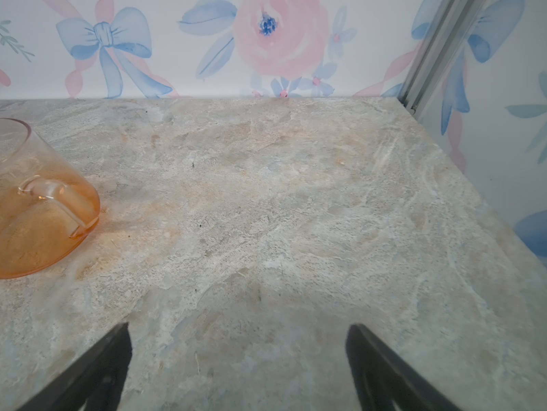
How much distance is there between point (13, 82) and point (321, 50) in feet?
1.745

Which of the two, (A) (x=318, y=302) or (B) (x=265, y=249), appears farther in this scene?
(B) (x=265, y=249)

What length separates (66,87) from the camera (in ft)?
1.181

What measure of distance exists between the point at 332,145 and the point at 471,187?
149mm

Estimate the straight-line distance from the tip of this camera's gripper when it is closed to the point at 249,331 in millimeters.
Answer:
76

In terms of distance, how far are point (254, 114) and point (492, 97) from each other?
30.0 cm

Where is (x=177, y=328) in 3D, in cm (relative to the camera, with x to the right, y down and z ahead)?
(-6.9, 8.2, 15.6)

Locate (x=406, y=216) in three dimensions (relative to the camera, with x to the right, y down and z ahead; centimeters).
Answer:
(12.7, 1.0, 24.5)

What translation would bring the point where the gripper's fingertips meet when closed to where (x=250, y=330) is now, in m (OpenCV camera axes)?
(-0.002, 0.033, 0.069)

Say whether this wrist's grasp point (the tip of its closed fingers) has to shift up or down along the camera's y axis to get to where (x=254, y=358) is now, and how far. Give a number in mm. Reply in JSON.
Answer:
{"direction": "down", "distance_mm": 44}

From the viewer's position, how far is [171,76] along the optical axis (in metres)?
0.376

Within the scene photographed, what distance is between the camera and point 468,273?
212 millimetres

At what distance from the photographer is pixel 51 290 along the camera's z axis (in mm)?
158

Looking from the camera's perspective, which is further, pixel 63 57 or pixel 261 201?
pixel 63 57

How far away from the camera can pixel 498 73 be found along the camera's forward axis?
1.067 feet

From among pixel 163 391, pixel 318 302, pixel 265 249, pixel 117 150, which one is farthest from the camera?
pixel 117 150

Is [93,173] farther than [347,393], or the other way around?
[93,173]

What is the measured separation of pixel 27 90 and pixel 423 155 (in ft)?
2.096

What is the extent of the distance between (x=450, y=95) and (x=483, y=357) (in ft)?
1.144

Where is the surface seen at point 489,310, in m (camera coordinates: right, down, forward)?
(0.156, 0.072, 0.194)

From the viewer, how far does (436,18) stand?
1.215ft

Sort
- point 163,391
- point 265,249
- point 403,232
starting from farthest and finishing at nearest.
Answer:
point 403,232 → point 265,249 → point 163,391

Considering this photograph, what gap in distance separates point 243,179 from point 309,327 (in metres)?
0.151

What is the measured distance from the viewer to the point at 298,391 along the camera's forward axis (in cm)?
14.5

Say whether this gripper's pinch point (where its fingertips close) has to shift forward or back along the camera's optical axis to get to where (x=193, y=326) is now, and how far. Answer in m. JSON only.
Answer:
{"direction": "forward", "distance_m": 0.065}

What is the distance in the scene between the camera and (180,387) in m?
0.136

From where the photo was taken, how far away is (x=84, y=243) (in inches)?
7.34
